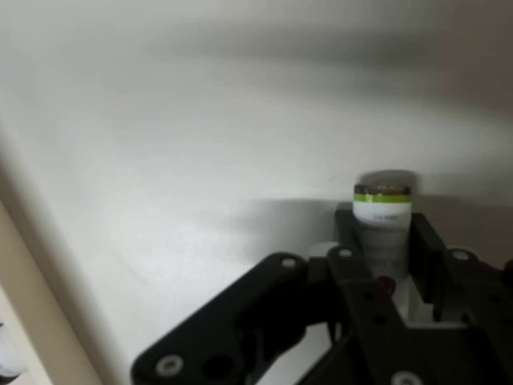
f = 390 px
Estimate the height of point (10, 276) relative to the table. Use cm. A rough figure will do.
approx. 2 cm
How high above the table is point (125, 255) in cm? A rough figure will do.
approx. 0 cm
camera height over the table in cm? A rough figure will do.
approx. 18 cm
